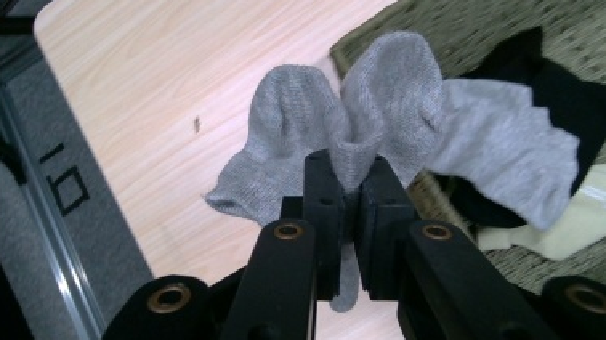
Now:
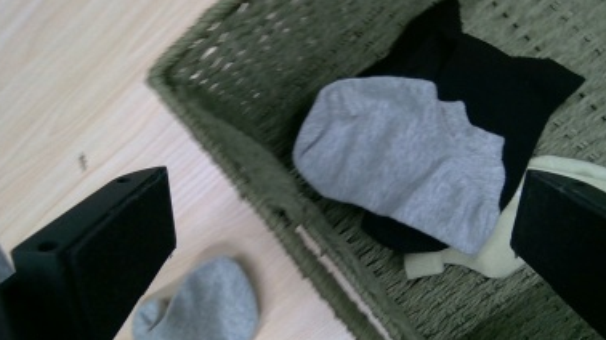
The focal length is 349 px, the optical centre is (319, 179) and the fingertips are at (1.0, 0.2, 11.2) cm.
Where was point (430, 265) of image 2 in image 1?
[500, 240]
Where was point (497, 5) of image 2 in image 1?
[573, 40]
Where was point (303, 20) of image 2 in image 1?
[429, 29]
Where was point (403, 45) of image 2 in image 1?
[492, 61]
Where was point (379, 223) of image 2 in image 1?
[468, 197]
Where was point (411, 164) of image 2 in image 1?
[504, 150]
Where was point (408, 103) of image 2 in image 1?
[506, 102]
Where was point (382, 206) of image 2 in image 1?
[480, 178]
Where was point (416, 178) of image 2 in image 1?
[507, 161]
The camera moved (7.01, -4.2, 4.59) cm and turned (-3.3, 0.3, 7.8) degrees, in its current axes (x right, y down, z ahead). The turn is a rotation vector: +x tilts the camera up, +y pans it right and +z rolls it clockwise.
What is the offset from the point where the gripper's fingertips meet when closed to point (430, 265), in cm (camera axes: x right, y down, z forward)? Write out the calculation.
Match in image 1: (500, 240)
Lens distortion: small
With the camera's turn undone = (500, 240) rotated by (3.3, -0.3, -7.8) degrees = (502, 195)
Parallax in x = 502 - 430 = 72 px
Pixels from centre = 502 - 319 = 183 px
Depth = (focal length · move right - pixels from centre · move ahead) / parallax = (349 · 7.01 - 183 · 4.59) / 72 = (2446.49 - 839.97) / 72 = 1606.52 / 72 = 22.3 cm
Right of the camera = (x - centre x) · depth / focal length = (430 - 319) · 22.3 / 349 = 7.1 cm
Down from the camera = (y - centre y) · depth / focal length = (265 - 179) · 22.3 / 349 = 5.5 cm
Offset = (right, down, depth) - fingertips = (7.1, 5.5, 22.3) - (1.0, 0.2, 11.2) = (6.1, 5.3, 11.1) cm
Would the fingertips close on that exact spot? no
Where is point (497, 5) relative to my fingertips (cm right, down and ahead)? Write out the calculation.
Match in image 1: (573, 40)
Lens distortion: small
With the camera's turn undone = (573, 40) rotated by (3.3, -0.3, -7.8) degrees = (554, -18)
Parallax in x = 554 - 497 = 57 px
Pixels from centre = 554 - 319 = 235 px
Depth = (focal length · move right - pixels from centre · move ahead) / parallax = (349 · 7.01 - 235 · 4.59) / 57 = (2446.49 - 1078.65) / 57 = 1367.84 / 57 = 24.0 cm
Right of the camera ≈ 12.4 cm
Down from the camera ≈ -12.1 cm
Offset = (right, down, depth) - fingertips = (12.4, -12.1, 24.0) - (1.0, 0.2, 11.2) = (11.4, -12.3, 12.8) cm
Would the fingertips close on that exact spot? no
